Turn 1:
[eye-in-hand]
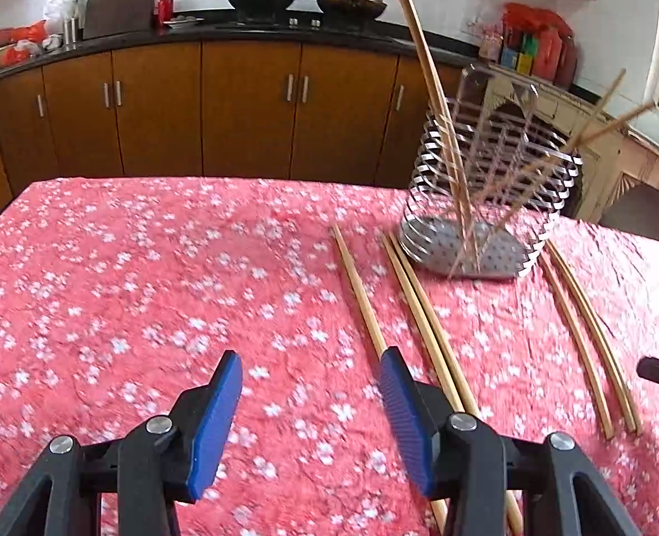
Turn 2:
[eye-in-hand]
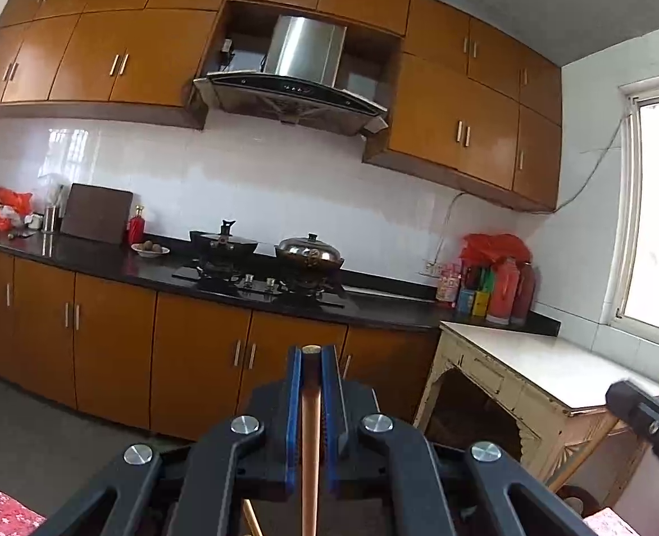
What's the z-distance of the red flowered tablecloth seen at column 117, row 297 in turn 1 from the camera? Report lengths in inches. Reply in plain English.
It's about 8.4 in away.
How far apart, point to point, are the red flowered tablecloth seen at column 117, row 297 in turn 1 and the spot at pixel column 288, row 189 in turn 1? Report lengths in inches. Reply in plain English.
Approximately 8.2 in.
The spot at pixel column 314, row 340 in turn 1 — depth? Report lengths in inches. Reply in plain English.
That's 8.5 in.
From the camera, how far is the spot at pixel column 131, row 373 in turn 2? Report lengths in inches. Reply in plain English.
That's 47.7 in.
